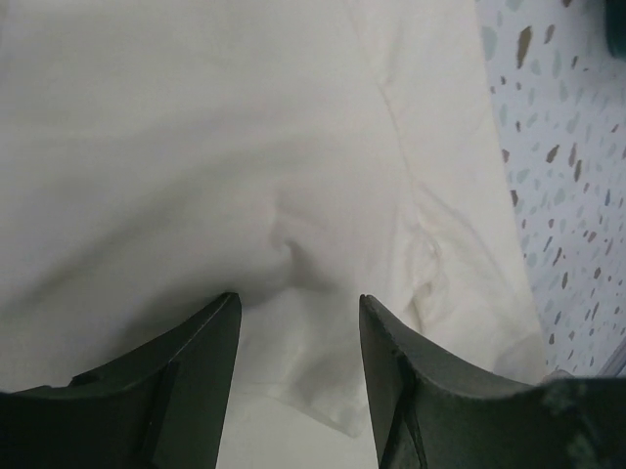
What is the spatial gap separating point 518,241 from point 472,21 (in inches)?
6.81

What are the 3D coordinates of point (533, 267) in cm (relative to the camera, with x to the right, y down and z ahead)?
(18.9, 2.6, 33.4)

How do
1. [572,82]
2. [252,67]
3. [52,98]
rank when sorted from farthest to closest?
[572,82]
[252,67]
[52,98]

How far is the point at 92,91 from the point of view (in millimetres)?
111

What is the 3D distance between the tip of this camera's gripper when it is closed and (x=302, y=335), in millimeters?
41

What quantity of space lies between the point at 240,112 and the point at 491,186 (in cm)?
18.7

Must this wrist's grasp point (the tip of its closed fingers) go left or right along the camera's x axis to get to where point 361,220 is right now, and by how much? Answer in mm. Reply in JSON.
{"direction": "right", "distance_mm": 29}

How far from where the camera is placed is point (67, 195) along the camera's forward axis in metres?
0.113

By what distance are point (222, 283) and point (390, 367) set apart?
0.081 m

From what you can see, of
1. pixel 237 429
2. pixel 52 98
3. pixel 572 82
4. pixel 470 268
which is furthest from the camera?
pixel 572 82

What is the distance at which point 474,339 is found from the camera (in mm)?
292

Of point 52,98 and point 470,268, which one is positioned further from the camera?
point 470,268

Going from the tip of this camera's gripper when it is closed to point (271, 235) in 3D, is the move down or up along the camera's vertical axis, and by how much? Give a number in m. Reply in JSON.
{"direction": "up", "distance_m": 0.025}

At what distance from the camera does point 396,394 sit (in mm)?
82

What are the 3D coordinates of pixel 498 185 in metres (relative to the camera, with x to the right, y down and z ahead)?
(0.124, -0.036, 0.262)

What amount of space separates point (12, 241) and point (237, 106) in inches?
3.21

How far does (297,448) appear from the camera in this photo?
20.8 centimetres

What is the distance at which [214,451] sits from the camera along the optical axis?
11.0cm

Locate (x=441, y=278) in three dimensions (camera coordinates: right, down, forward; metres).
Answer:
(0.079, 0.027, 0.247)

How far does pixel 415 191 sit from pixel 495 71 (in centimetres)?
9.2

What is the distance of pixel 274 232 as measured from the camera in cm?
15.5

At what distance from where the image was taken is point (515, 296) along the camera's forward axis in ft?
1.024

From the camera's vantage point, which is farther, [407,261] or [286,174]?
[407,261]

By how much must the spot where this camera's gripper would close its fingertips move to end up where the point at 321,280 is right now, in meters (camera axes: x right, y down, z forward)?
(0.009, -0.004, 0.029)

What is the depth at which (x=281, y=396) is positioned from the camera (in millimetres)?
188

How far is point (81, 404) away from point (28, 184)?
0.290ft
